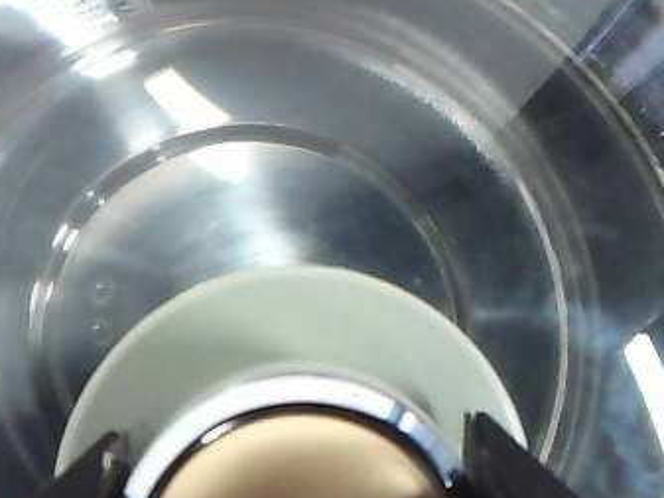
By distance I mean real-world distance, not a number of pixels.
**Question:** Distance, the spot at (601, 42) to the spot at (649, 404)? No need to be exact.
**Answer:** 9 cm.

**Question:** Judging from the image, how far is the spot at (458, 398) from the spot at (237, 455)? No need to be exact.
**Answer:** 4 cm.

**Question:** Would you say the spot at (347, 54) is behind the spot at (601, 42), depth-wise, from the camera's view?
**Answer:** Yep.

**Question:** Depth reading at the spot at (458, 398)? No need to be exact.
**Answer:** 12 cm.

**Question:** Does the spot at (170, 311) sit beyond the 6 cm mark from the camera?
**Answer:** Yep.

